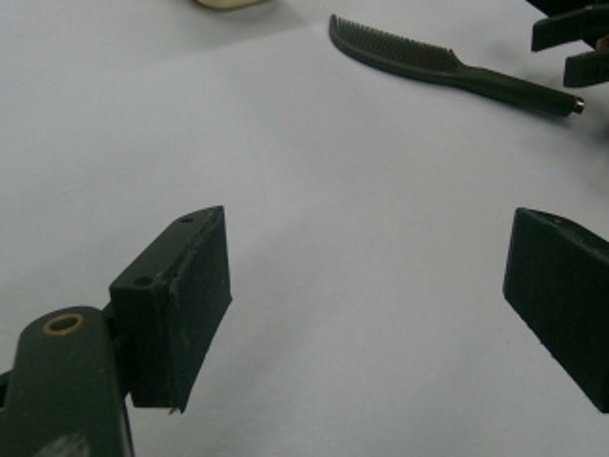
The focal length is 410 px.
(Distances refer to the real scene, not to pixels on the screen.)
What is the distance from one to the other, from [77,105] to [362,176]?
5.66 inches

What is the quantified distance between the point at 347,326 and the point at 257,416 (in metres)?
0.051

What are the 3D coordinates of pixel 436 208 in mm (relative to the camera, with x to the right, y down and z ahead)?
(76, -11, 233)

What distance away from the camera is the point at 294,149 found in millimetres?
223

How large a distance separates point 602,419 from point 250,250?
0.602ft

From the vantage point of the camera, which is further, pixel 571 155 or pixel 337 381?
pixel 571 155

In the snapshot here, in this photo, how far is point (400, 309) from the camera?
0.613 feet

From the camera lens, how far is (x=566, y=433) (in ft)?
0.582

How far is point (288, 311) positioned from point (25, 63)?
170 mm

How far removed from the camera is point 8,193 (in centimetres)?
16.2

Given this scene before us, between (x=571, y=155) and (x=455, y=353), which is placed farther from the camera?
(x=571, y=155)

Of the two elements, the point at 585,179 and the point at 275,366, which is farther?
the point at 585,179

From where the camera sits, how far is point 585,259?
7.8cm

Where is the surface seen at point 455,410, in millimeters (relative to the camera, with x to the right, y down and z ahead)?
(63, 76, 168)

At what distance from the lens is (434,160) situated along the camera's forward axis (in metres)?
0.256

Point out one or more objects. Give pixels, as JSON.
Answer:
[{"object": "cup", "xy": [225, 2]}]

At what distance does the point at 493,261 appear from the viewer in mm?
223

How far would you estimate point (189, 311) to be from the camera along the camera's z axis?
0.259 ft
